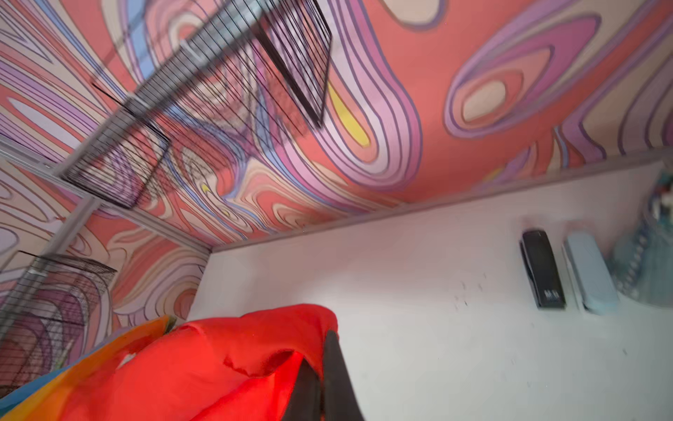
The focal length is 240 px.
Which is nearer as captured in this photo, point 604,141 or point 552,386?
point 552,386

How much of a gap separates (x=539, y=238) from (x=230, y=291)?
0.748 m

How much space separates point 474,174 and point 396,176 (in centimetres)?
15.1

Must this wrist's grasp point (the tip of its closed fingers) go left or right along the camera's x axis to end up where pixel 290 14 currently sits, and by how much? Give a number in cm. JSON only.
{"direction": "left", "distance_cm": 4.6}

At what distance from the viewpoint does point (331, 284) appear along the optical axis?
0.557 m

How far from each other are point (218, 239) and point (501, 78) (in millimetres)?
859

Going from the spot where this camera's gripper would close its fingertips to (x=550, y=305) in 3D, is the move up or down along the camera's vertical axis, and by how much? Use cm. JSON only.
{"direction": "down", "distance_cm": 7.3}

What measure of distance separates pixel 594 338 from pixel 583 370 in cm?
4.2

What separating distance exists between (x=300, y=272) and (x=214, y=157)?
0.336m

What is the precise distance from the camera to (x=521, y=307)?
0.364m

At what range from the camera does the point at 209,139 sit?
498mm

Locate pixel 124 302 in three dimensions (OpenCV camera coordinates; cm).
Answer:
(-61.6, 26.0, 71.4)

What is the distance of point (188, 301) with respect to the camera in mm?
863

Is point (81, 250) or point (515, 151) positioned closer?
point (515, 151)

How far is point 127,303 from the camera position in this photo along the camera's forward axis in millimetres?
720

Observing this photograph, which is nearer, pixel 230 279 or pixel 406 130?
pixel 406 130

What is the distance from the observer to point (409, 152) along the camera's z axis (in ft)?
1.496

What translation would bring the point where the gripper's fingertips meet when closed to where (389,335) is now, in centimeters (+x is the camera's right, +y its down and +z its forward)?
(11.3, 16.6, 34.1)

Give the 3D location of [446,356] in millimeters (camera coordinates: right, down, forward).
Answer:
(191, 220, 380)

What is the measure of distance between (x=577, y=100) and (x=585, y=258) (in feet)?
0.699

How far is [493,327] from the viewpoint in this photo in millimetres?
369

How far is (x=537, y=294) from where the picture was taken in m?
0.341

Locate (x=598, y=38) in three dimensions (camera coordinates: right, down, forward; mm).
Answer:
(333, -196, 289)

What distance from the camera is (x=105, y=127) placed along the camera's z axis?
1.526 ft

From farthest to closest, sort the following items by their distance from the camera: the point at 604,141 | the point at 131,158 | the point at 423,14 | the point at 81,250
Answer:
the point at 81,250 → the point at 131,158 → the point at 604,141 → the point at 423,14

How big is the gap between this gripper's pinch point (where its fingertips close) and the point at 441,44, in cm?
37.2

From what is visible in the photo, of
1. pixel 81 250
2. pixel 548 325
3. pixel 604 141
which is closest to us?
pixel 548 325
